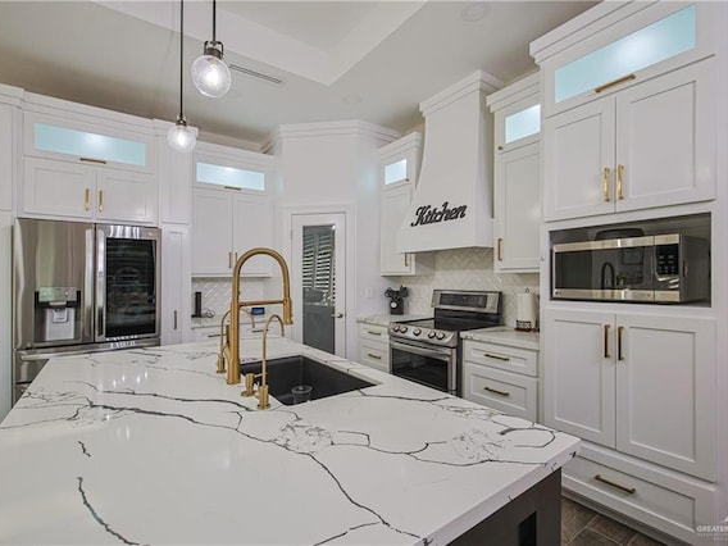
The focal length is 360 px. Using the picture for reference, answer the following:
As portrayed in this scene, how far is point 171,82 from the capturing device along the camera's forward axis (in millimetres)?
3074

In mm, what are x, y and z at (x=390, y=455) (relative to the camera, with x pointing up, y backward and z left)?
(-413, -826, -59)

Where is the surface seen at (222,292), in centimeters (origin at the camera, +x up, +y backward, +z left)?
(-23, -415, 162)

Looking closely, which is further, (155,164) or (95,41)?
(155,164)

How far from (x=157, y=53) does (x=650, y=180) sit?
3265 mm

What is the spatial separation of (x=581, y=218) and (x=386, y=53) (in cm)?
181

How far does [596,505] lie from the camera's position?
6.61 ft

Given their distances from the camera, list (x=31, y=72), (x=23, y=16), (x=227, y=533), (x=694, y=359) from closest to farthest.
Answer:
1. (x=227, y=533)
2. (x=694, y=359)
3. (x=23, y=16)
4. (x=31, y=72)

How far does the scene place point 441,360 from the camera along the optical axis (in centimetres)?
277

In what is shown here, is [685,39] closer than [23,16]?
Yes

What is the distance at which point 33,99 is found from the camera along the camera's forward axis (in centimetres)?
272

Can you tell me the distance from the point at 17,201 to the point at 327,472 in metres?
3.26

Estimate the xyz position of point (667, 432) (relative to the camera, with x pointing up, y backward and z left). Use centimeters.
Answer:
(-74, -172, -141)

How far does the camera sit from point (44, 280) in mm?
2604

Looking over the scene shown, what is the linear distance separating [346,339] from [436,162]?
1929 mm

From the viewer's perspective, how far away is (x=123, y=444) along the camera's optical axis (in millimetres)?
877

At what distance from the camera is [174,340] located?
3.21 m

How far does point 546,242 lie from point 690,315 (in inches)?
30.1

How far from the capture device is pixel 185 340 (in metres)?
3.27

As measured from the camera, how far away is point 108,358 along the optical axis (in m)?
1.78

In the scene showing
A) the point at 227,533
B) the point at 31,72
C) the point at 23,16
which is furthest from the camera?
the point at 31,72

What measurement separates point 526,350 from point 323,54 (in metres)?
2.83

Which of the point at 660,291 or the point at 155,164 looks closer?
the point at 660,291
